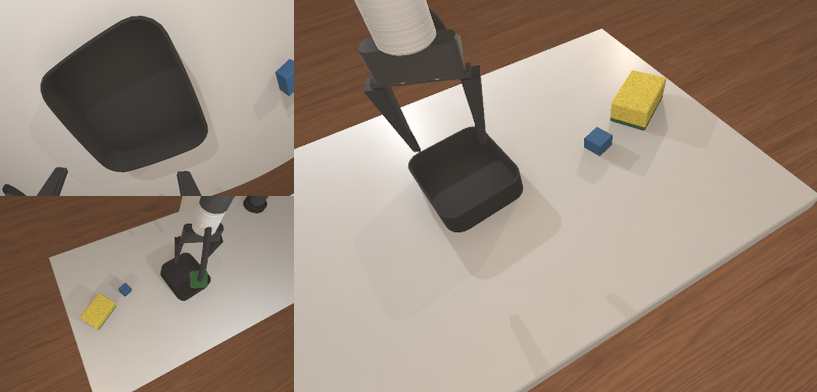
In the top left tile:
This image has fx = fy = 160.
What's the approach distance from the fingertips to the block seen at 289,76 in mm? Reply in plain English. Counting only the direction the gripper points, the block seen at 289,76 is ahead of the jaw tips by 60 millimeters.
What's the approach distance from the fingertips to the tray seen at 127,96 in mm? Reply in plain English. Counting only the direction the gripper points, the tray seen at 127,96 is ahead of the jaw tips by 85 millimeters.
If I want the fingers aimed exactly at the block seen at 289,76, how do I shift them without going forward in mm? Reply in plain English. Aligning the claw with the block seen at 289,76 in the gripper frame takes 183 millimeters to the right and 53 millimeters up.
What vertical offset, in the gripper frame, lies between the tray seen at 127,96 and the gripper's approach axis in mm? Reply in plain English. Measured in the wrist cam image, the tray seen at 127,96's vertical distance from the end effector's aim line is 12 millimeters up.
